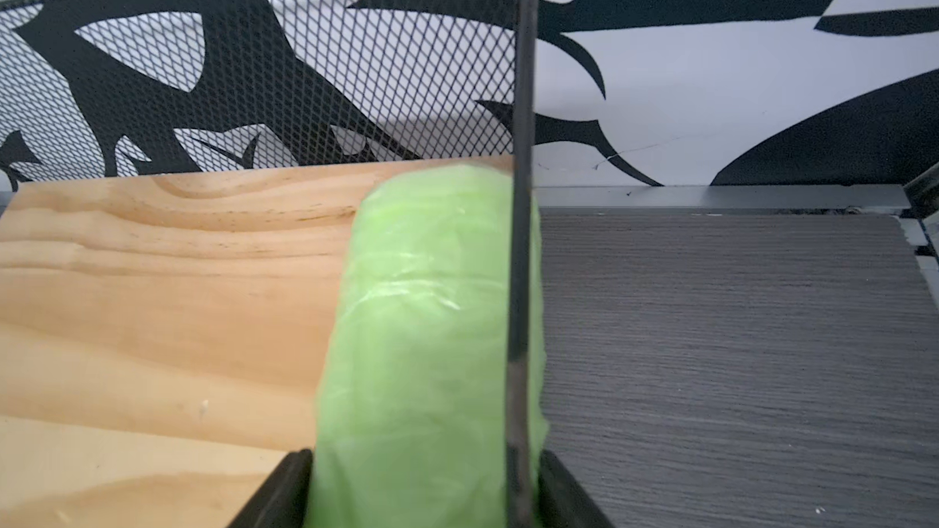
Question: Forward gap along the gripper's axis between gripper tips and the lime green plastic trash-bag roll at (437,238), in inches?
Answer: Approx. 1.0 in.

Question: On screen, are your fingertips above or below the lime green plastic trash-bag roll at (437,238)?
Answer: Below.

